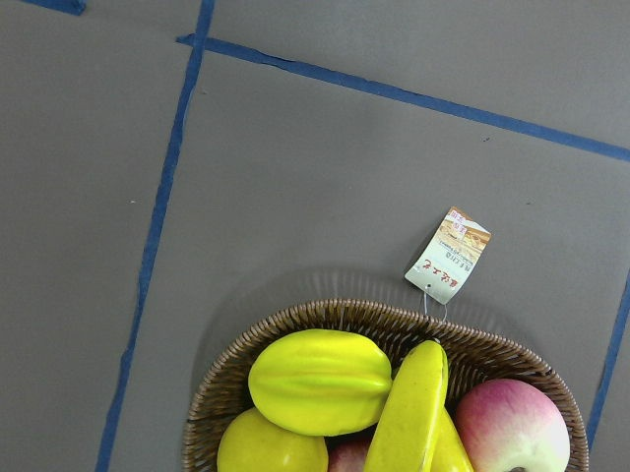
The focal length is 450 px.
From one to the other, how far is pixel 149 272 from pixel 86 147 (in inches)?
4.23

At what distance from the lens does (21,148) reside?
34.6 centimetres

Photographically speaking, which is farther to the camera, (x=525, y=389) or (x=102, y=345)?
(x=102, y=345)

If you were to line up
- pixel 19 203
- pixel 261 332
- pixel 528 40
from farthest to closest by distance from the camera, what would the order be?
pixel 528 40, pixel 19 203, pixel 261 332

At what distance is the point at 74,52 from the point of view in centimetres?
34.5

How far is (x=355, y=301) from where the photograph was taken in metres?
0.33

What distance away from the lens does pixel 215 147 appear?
1.174 feet

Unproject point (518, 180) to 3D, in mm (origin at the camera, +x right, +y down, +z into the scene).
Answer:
(169, -45, 380)

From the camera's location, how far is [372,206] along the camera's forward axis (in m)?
0.37

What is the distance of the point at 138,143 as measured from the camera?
0.35 m

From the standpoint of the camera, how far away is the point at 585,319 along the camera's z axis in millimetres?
393

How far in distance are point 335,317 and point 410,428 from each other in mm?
92

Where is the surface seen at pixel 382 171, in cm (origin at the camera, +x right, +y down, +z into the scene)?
(5.4, -5.1, 37.0)

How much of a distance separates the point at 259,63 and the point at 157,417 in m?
0.29

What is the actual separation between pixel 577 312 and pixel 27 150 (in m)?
0.47

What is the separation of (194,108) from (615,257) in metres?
0.37

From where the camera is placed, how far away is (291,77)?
35.9cm

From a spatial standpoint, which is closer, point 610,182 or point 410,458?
point 410,458

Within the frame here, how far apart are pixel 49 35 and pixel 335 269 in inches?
11.14

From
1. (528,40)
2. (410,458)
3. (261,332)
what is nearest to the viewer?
(410,458)

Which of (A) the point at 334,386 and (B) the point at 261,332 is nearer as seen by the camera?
(A) the point at 334,386

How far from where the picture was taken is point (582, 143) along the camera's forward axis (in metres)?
0.38

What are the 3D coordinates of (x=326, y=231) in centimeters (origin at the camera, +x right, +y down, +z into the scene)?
(0.8, -0.2, 36.9)
